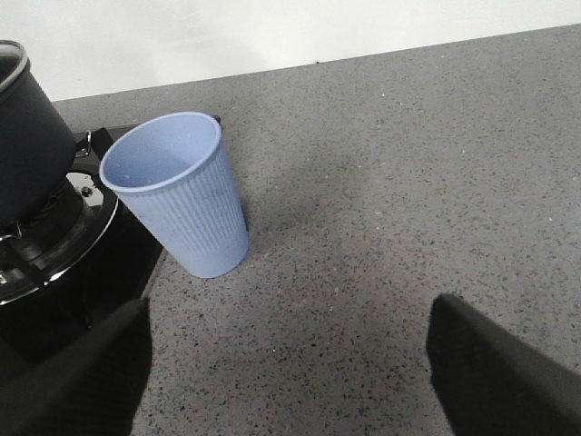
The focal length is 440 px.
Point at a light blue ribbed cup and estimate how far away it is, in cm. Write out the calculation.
Pixel: (166, 168)
Opposite edges: (136, 127), (248, 245)
Apparent size = sqrt((248 - 136)^2 + (245 - 127)^2) = 163 px
Physical size: about 11.9 cm
Depth = focal length * physical size / apparent size = 440 * 11.9 / 163 = 32.1 cm
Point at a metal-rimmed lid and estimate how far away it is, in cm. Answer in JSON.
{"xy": [13, 54], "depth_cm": 35.3}
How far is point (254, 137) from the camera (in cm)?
47.0
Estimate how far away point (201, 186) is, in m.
0.28
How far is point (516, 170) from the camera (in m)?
0.35
